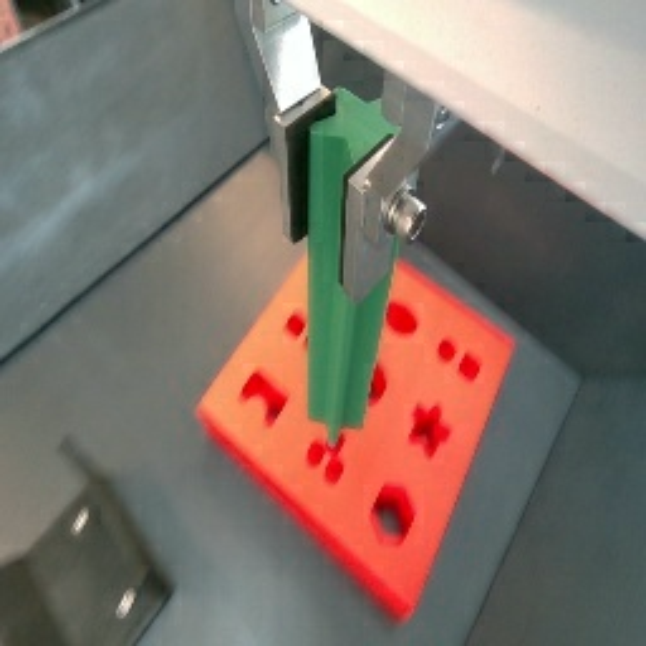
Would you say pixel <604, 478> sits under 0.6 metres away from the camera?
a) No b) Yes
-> b
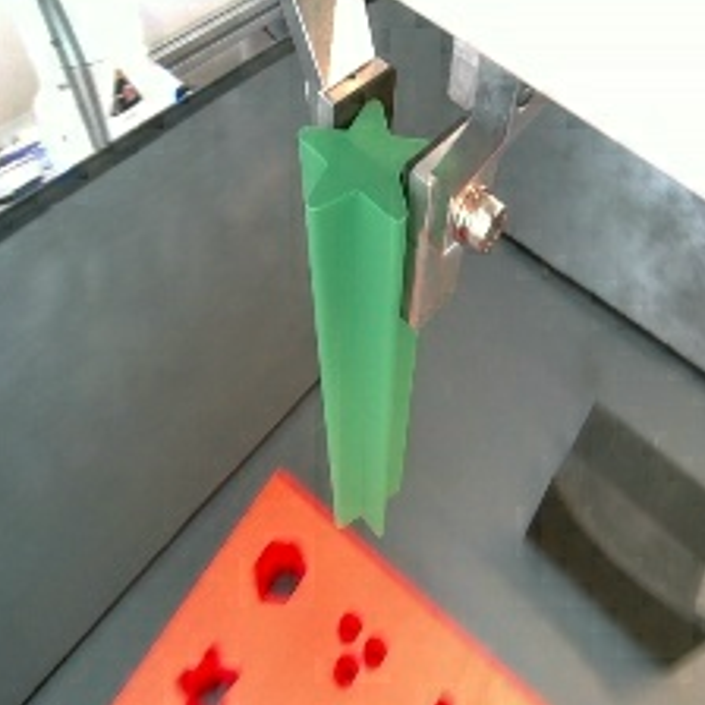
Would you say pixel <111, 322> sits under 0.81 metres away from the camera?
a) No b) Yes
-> b
